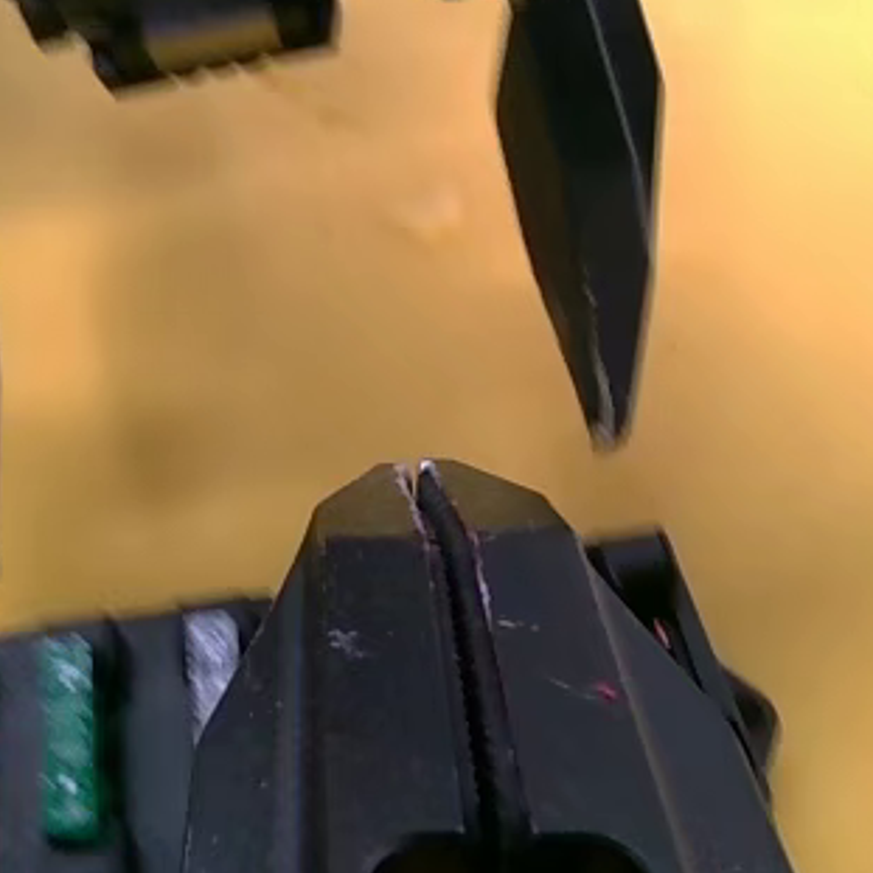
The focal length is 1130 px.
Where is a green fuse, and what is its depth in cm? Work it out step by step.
Pixel: (71, 689)
Edge pixels: (70, 638), (75, 843)
Apparent span = √((75 - 70)² + (843 - 638)²) = 205 px
Real span ≈ 2.2 cm
Distance from the camera = focal length · real span / apparent span = 1130 · 2.2 / 205 = 12.1 cm
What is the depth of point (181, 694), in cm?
12.5
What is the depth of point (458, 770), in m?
0.060
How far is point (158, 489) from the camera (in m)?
0.169
